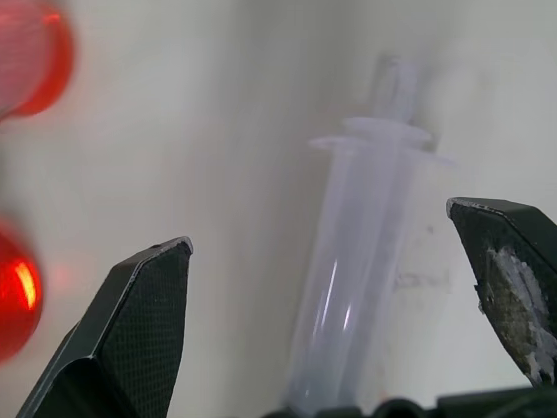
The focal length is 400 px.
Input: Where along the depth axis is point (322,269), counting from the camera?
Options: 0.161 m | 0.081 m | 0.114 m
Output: 0.161 m
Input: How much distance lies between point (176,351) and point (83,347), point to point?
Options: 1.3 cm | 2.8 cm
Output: 2.8 cm
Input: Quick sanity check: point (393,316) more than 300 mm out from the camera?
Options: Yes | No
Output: No
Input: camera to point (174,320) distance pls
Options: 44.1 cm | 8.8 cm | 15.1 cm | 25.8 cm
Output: 8.8 cm
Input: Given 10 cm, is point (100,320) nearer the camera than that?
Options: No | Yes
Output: Yes
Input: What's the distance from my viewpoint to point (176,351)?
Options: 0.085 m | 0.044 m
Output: 0.085 m
